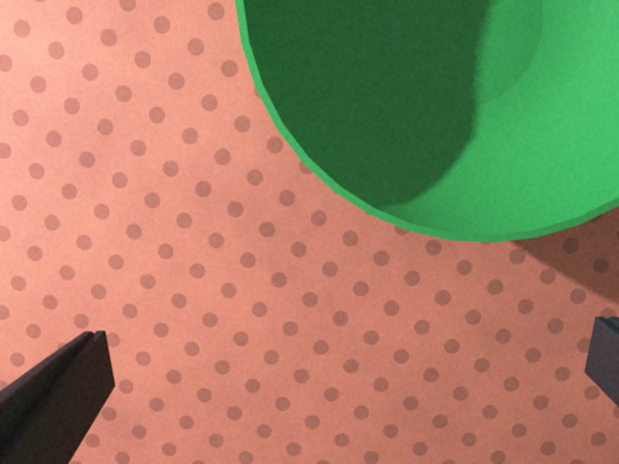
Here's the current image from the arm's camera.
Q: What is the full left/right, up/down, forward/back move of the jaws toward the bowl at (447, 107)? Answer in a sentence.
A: The arm brings its fingertips to the bowl by translating the gripper 5.8 cm to the right, 4.5 cm up and 13.4 cm forward.
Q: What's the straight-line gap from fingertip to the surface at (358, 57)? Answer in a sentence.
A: The straight-line distance between the gripper tips and the surface at (358, 57) is 15.5 cm.
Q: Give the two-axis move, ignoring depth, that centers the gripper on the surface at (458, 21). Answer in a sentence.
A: You point straight at the surface at (458, 21) after moving 6.2 cm to the right and 8.2 cm up.
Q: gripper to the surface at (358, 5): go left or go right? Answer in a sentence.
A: To line up with the surface at (358, 5), the gripper must shift right.
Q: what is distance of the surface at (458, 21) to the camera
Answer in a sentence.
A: The camera depth at the surface at (458, 21) is 21.1 cm.
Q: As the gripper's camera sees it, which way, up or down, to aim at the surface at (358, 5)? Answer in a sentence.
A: To be aimed dead at the surface at (358, 5), I should move in my camera view up.
